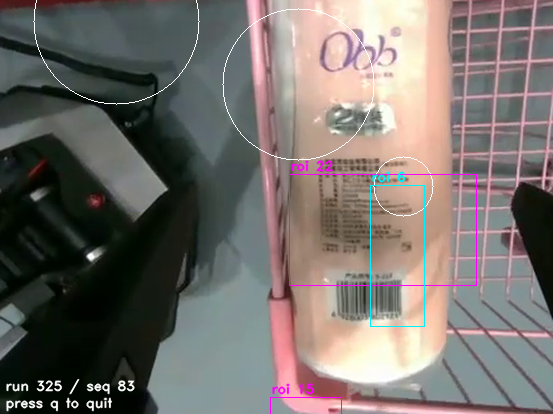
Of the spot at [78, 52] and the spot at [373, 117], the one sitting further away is the spot at [78, 52].
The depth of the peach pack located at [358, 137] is 17.1 cm.
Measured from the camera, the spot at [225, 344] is 114.3 cm away.
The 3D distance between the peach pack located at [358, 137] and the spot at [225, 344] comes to 106.7 cm.
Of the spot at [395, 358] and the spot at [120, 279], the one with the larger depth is the spot at [395, 358].
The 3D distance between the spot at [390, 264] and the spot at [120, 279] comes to 12.4 cm.
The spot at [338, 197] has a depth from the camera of 18.0 cm.
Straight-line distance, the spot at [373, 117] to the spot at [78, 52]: 90.9 cm.
